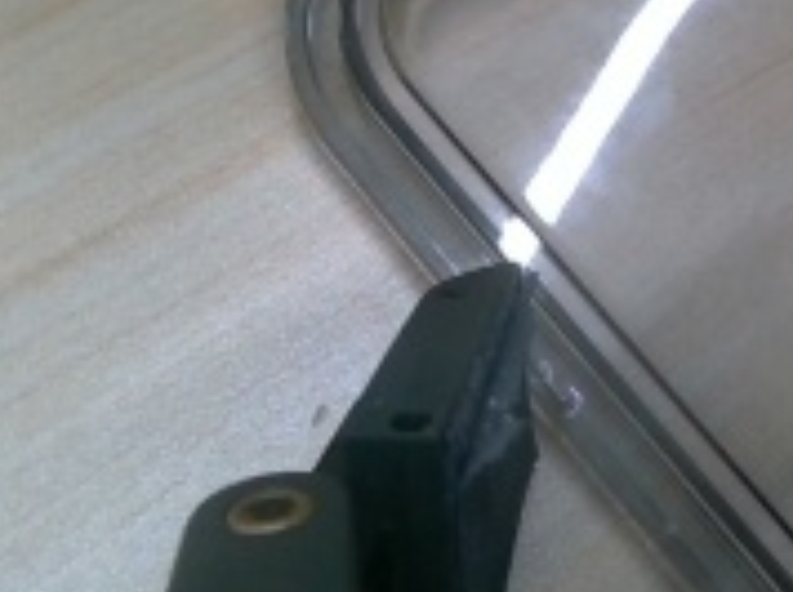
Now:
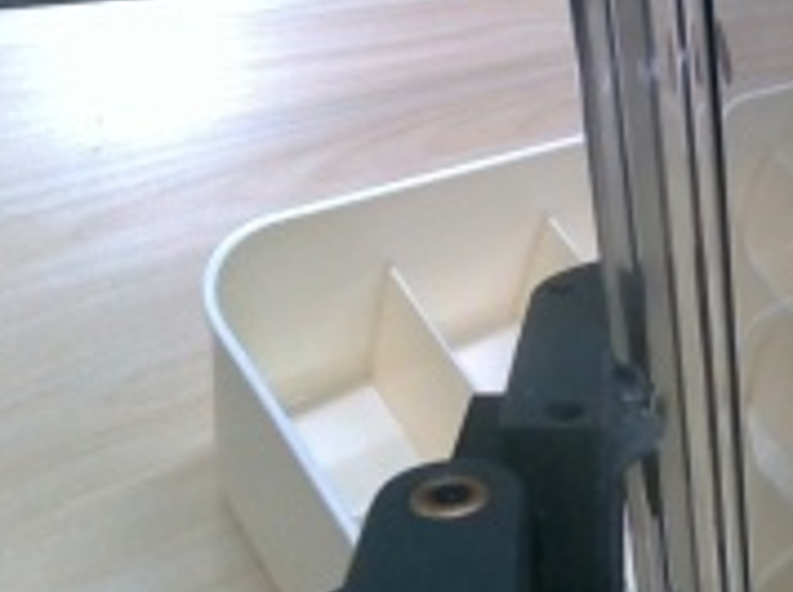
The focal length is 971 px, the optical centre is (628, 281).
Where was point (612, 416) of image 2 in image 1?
on the gripper
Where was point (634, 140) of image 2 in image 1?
moved
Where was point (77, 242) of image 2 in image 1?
out of view
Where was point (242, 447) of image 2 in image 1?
out of view
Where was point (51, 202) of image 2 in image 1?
out of view
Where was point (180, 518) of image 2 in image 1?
out of view
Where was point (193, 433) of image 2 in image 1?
out of view
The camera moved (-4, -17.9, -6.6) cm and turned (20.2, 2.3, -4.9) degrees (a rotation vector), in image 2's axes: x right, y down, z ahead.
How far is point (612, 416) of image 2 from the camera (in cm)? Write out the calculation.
Match in image 1: it moves with the camera, so can't triangulate
Depth: about 8.2 cm
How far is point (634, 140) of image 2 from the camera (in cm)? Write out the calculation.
Match in image 1: it moved, so can't triangulate
Depth: about 8.4 cm
